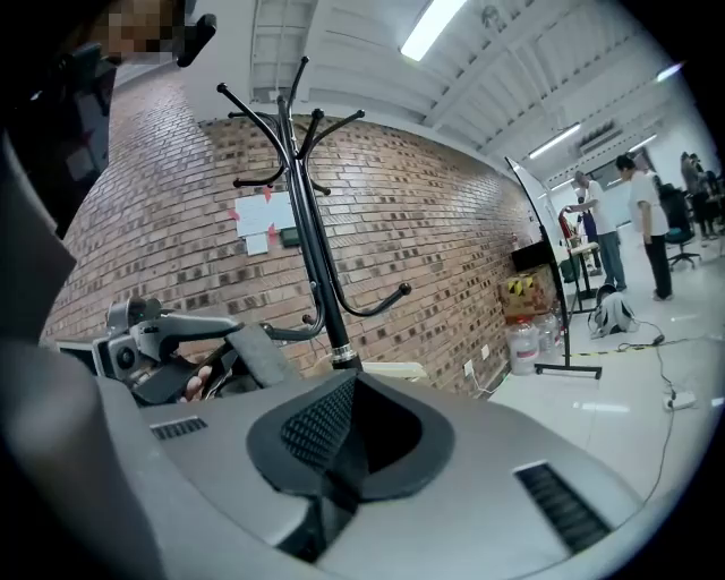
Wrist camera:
What's the z-distance of the coat rack seen at (314, 255) from the camera? A rough figure will do.
Answer:
270 mm
Depth estimate for the point at (496, 384), please. A rough figure will do.
Answer:
1101 mm
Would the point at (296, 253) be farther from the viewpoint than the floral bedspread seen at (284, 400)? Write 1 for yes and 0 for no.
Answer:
I can't see the floral bedspread here.
From where this photo was taken, how far away is the point at (465, 239)? A rough figure will do.
Answer:
1195 mm
